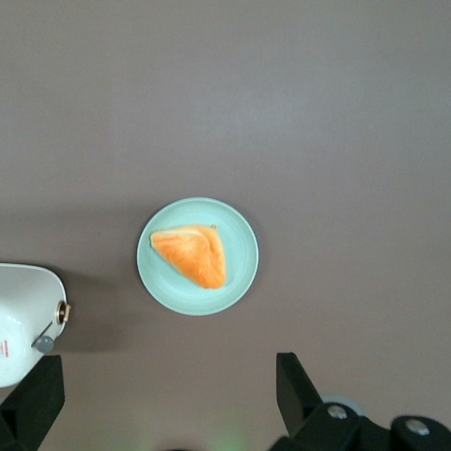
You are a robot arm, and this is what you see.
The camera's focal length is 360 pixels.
How far sideways must you move the gripper to be aligned with the toaster near <17, 301>?
left by 23.6 cm
How far to go forward till I'm level with the toaster near <17, 301>?
approximately 32.7 cm
